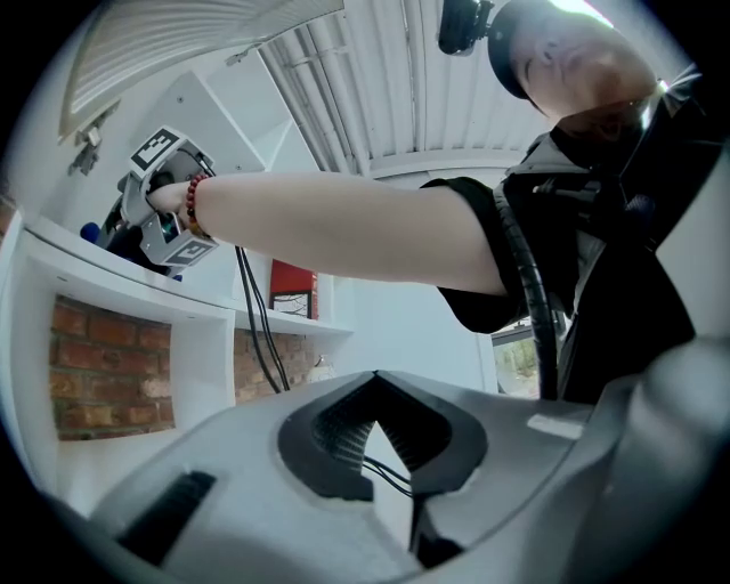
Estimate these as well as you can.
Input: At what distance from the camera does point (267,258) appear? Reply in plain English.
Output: The z-distance from the camera to point (267,258) is 60.7 centimetres.
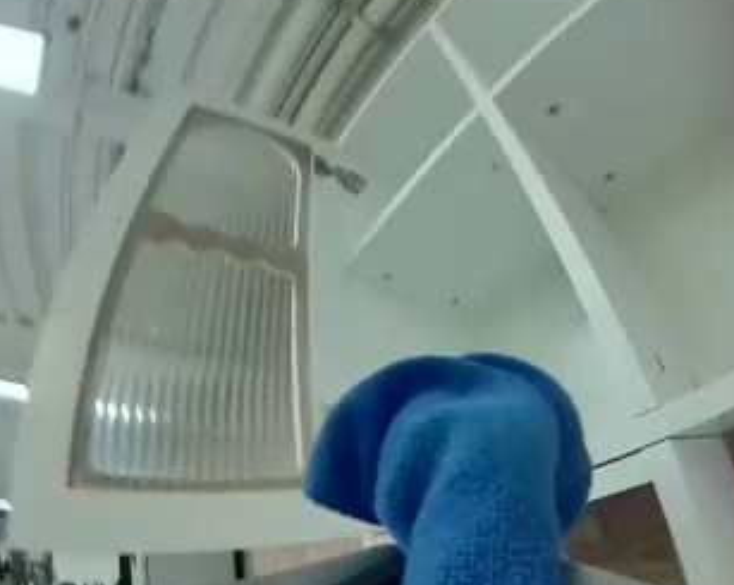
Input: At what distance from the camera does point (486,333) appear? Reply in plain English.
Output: The z-distance from the camera to point (486,333) is 55.3 centimetres.
